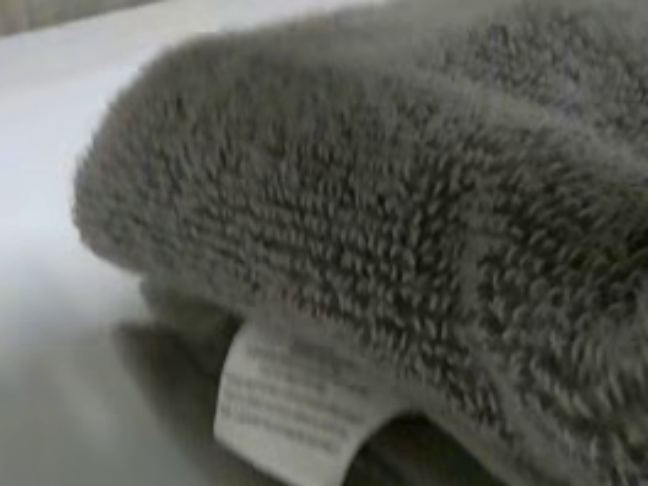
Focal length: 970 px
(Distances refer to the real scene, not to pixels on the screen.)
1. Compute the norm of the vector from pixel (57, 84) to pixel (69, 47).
I get 7.8 cm.
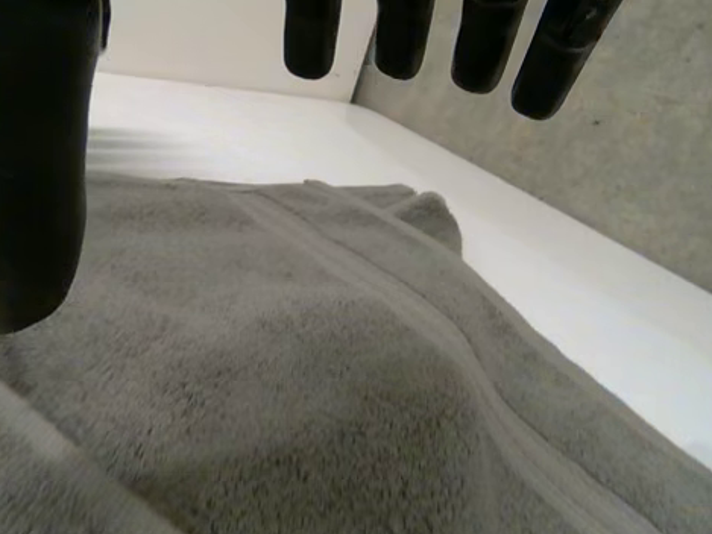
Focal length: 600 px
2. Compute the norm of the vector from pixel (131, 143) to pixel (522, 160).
I get 45.3 cm.
